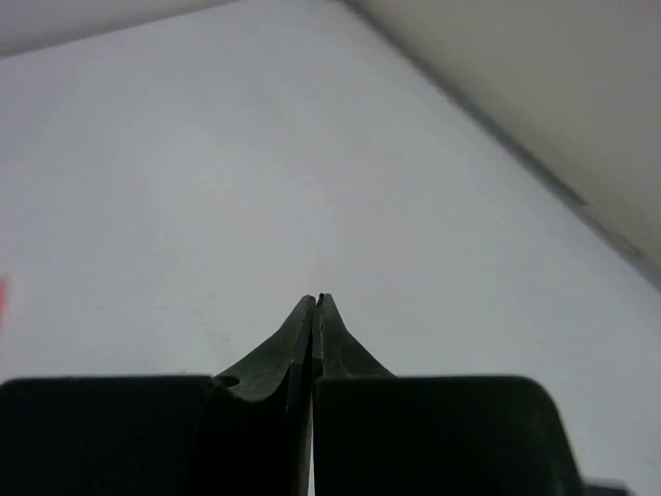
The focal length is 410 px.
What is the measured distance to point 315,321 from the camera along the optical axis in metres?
0.112

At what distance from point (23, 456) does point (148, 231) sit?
439mm

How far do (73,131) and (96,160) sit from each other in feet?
0.193

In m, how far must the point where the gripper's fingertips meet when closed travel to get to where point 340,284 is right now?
0.273

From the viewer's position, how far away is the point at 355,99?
1.853 feet

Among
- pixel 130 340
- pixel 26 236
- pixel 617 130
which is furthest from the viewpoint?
pixel 617 130

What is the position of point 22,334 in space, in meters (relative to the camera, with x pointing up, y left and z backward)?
(-0.076, 0.283, -0.367)

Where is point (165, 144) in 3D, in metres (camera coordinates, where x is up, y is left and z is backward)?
(0.130, 0.203, -0.494)

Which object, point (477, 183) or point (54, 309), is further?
point (477, 183)

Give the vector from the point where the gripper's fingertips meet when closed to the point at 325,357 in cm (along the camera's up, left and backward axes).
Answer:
(-0.3, -0.4, 6.2)

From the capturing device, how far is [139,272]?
0.408m

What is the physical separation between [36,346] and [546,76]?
64.3cm

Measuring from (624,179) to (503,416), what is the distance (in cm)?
58.1

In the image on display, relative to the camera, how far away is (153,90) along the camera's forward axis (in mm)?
538

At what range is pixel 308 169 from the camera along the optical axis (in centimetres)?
49.4

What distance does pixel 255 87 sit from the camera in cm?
55.8

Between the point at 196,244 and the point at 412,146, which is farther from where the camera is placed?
the point at 412,146

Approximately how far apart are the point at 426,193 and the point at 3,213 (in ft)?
1.529

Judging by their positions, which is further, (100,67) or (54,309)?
(100,67)

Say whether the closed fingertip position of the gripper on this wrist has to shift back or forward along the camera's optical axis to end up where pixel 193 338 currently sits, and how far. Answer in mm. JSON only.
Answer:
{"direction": "forward", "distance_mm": 230}

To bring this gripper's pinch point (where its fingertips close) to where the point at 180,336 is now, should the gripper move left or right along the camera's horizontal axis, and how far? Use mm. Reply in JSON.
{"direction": "left", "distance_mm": 137}

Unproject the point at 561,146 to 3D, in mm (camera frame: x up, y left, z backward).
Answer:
(140, -307, -542)

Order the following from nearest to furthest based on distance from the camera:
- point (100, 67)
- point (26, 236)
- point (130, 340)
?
point (130, 340) < point (26, 236) < point (100, 67)

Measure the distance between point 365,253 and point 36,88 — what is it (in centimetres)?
47.6

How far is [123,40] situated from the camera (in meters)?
0.584

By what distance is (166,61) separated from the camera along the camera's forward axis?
0.570 m

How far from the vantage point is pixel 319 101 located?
0.556 meters
